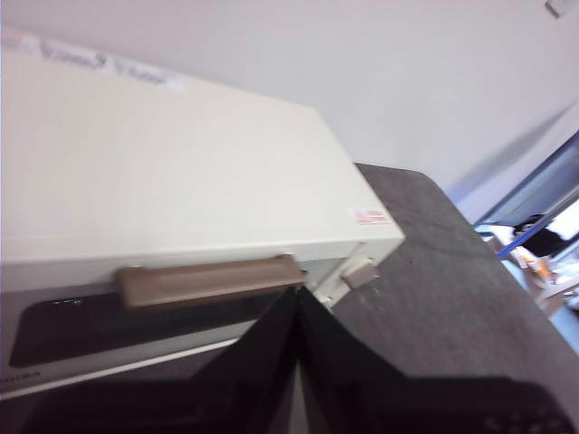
- the grey handle located at (209, 281) depth from viewpoint: 26.1 cm
- closest to lens, the surface at (489, 293) or the oven located at (182, 173): The oven located at (182, 173)
- the surface at (125, 288) distance from viewpoint: 22.9 cm
- real distance the grey handle located at (209, 281) to the oven located at (182, 173): 8.4 cm
- less depth (the surface at (235, 258) vs the surface at (171, 82)): The surface at (235, 258)
- the surface at (517, 300) → the surface at (489, 293) length: 9.4 cm
- range to the surface at (437, 128): 101.3 cm
- distance from the surface at (235, 258) to the surface at (109, 199): 8.7 cm
